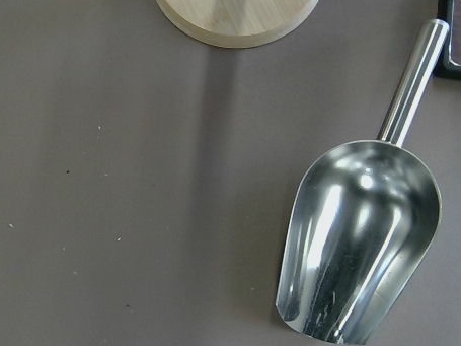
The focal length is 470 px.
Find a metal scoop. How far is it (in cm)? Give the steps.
Position in the image: (366, 214)
Edge pixels: (325, 153), (439, 211)
Span in the image = √((439 - 325)² + (211 - 153)²) = 128 px
Physical span ≈ 8.6 cm
Depth = focal length × physical span / span in the image = 470 × 8.6 / 128 = 31.6 cm
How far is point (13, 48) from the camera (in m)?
0.396
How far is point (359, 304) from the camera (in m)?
0.330
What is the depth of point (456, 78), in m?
0.377
